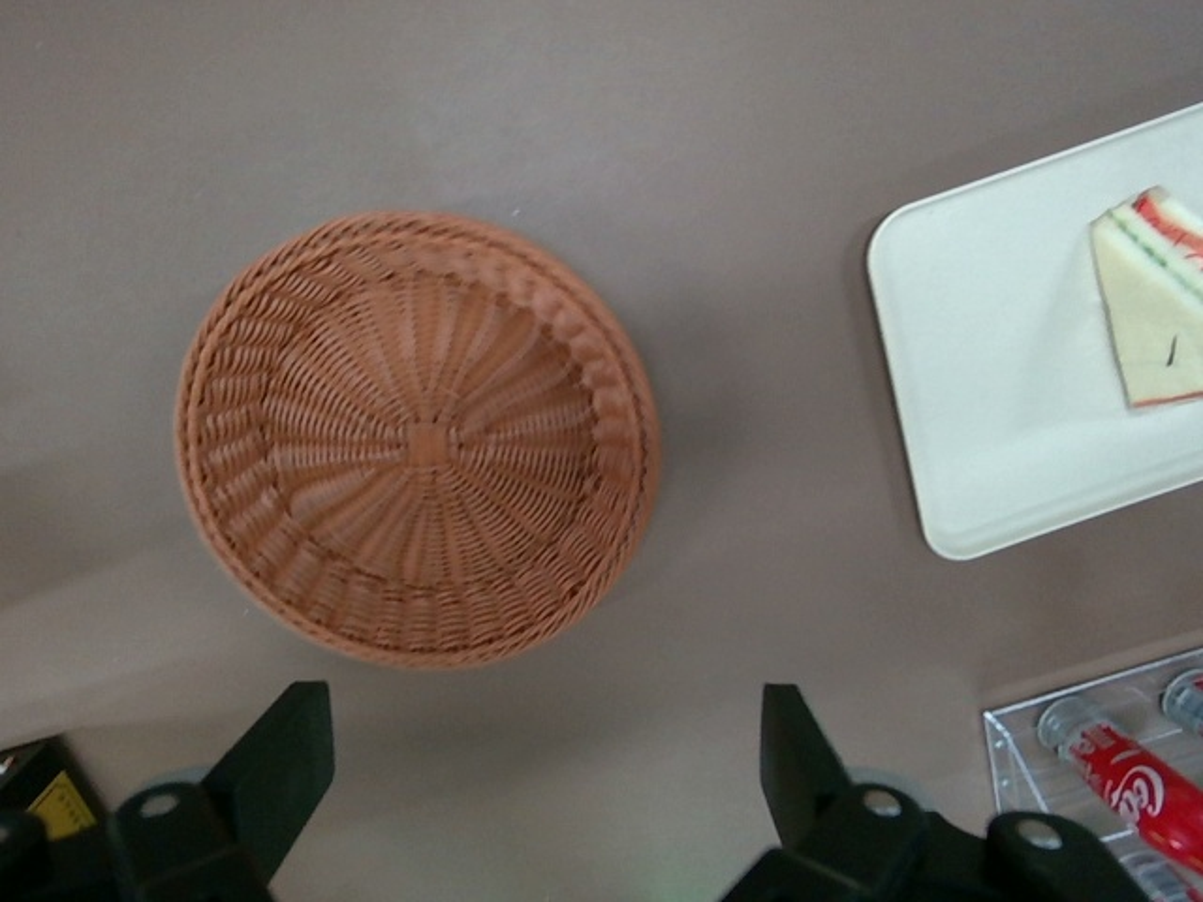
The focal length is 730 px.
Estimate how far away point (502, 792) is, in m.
0.592
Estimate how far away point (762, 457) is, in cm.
52.3
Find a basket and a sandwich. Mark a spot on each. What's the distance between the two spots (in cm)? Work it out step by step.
Basket: at (418, 442), depth ≈ 48.5 cm
Sandwich: at (1151, 303), depth ≈ 47.1 cm
Offset in the image plane ≈ 48.8 cm
Depth offset = 48.5 - 47.1 = 1.4 cm
Distance = √(offset in the image plane² + depth offset²) = √(48.8² + 1.4²) = 48.8 cm
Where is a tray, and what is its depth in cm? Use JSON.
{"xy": [978, 359], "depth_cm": 51.2}
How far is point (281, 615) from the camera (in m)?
0.472
